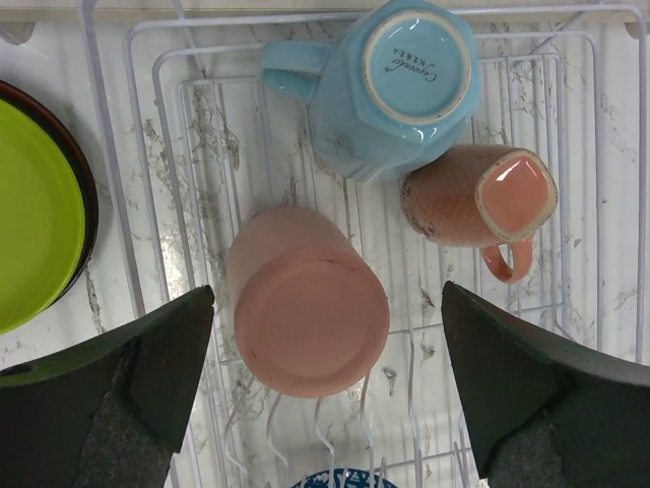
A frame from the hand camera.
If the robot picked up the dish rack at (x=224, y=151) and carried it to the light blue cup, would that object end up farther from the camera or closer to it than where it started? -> closer
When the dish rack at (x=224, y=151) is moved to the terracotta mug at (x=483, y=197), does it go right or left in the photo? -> right
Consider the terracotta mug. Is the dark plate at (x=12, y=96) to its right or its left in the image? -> left
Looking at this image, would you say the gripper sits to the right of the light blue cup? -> no
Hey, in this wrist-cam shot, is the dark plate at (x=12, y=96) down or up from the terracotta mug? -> up
